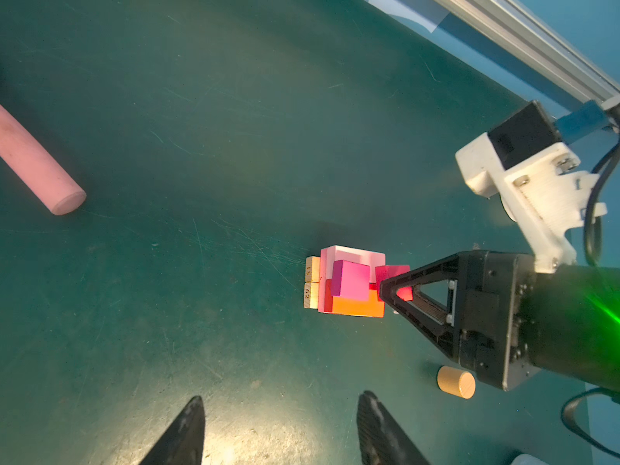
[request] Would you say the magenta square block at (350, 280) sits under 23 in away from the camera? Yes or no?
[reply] yes
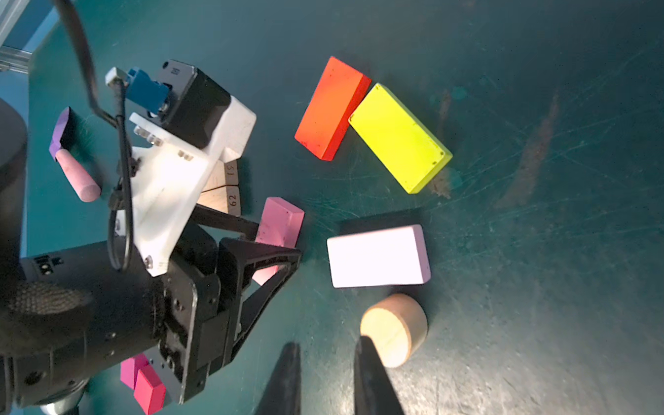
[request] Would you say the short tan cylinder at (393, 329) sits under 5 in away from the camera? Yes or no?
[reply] no
